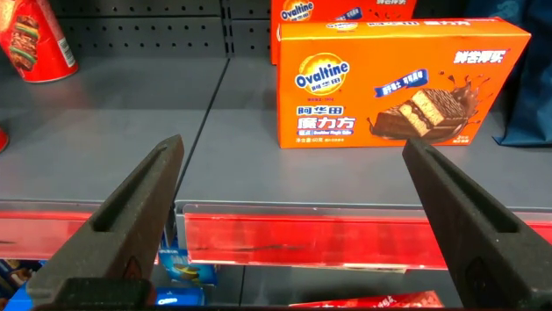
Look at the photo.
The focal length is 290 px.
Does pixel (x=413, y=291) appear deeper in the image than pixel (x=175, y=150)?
yes
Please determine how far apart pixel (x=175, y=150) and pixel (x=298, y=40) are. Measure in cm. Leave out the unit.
15
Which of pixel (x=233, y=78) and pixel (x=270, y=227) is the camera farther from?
pixel (x=233, y=78)
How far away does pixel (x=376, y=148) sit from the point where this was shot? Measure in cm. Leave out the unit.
28
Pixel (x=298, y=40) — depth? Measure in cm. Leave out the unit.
22
